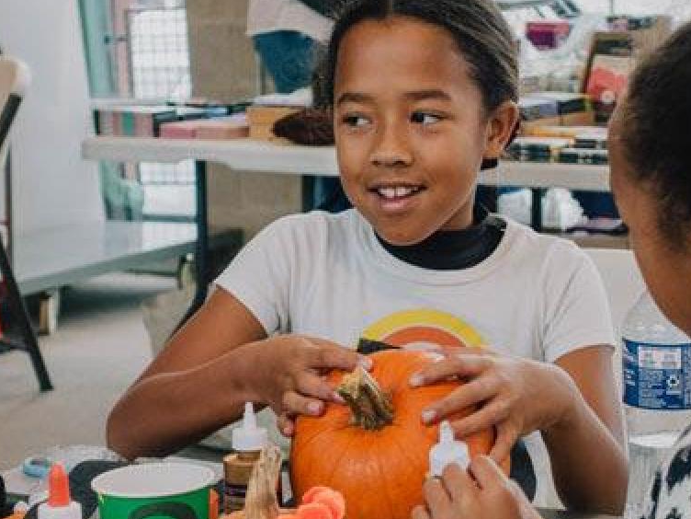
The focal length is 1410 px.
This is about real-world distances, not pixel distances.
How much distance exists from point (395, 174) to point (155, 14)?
4.94 meters

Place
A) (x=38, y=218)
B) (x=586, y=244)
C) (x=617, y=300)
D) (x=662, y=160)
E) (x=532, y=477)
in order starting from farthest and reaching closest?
1. (x=38, y=218)
2. (x=586, y=244)
3. (x=617, y=300)
4. (x=532, y=477)
5. (x=662, y=160)

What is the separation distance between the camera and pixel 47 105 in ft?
19.1

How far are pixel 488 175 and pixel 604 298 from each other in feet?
3.22

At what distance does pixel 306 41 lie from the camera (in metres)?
4.40

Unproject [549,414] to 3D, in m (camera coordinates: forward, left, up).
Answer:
(1.24, -0.18, -0.14)

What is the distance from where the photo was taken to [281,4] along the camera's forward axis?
4.31 m

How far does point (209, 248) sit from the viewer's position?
536cm

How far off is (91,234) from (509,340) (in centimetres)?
444

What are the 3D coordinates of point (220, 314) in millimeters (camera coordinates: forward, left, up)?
(1594, 139, -61)

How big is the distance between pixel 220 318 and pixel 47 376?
285cm

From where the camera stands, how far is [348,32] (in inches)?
59.7

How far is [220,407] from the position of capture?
1423 millimetres

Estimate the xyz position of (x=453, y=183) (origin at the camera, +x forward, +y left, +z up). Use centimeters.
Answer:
(149, -11, 8)

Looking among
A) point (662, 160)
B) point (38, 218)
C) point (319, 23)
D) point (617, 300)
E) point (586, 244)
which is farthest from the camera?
point (38, 218)

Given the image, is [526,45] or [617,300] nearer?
[617,300]

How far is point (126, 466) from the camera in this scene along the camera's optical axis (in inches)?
47.2

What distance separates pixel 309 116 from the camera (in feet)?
12.8

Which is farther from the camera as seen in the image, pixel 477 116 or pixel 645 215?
pixel 477 116

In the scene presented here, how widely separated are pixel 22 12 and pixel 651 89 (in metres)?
5.16

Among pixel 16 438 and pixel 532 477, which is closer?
pixel 532 477

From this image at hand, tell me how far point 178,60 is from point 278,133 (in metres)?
2.40

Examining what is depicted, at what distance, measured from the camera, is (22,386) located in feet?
14.4
